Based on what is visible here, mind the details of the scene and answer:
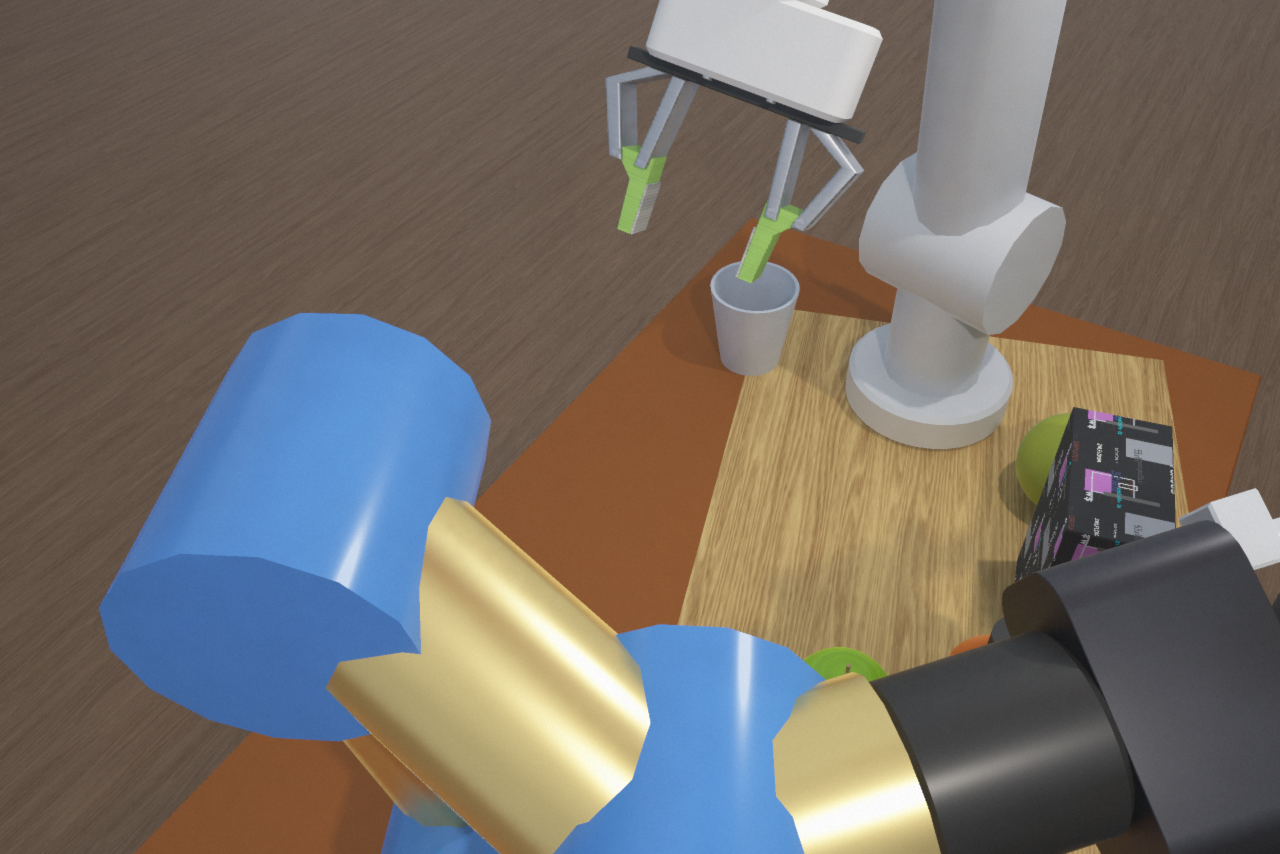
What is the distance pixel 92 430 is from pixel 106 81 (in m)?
1.754

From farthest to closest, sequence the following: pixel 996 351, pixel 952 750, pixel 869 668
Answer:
pixel 996 351
pixel 869 668
pixel 952 750

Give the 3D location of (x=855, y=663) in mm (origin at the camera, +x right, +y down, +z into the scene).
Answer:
(132, 145, 644)

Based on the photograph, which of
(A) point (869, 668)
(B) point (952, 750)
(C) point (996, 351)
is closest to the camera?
(B) point (952, 750)

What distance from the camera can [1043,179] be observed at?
2.912 metres

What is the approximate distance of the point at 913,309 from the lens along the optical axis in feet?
2.676

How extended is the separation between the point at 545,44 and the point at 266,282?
1.489 metres

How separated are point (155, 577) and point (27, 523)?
206.3cm

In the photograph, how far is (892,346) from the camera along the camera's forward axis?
86.0 cm

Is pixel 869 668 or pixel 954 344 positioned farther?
pixel 954 344

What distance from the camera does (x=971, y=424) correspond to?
84.3 centimetres

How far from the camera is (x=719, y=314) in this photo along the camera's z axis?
896 mm

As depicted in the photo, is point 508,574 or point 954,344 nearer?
point 508,574

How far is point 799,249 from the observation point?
1074 millimetres

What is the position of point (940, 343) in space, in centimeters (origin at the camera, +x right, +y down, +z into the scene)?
(23.4, -6.5, 81.9)

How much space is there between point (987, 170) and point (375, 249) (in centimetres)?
222.8

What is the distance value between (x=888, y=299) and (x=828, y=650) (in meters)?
0.456

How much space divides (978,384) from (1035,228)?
164mm

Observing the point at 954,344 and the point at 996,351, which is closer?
the point at 954,344

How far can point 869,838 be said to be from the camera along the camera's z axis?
0.973ft

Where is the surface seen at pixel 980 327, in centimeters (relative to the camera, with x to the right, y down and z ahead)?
(25.1, -7.3, 77.5)

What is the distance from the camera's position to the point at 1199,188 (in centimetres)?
286.6

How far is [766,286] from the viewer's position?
0.933 metres
